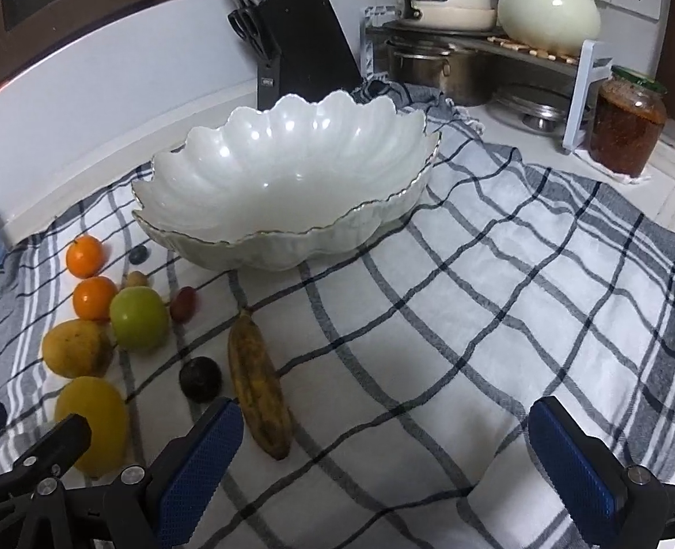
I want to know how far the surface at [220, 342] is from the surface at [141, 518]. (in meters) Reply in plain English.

Taking depth into account, the surface at [220, 342] and the surface at [141, 518] are 0.194m apart.

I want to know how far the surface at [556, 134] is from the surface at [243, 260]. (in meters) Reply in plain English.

Taking depth into account, the surface at [556, 134] and the surface at [243, 260] are 0.503m apart.

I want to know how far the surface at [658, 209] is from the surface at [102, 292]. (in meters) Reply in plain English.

Taking depth into account, the surface at [658, 209] and the surface at [102, 292] are 0.609m apart.

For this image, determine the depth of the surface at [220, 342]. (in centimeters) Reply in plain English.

Looking through the camera, the surface at [220, 342] is about 24.1cm away.

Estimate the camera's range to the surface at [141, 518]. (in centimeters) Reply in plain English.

The camera is separated from the surface at [141, 518] by 5.1cm.

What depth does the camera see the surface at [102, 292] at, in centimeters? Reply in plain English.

The surface at [102, 292] has a depth from the camera of 25.3cm.

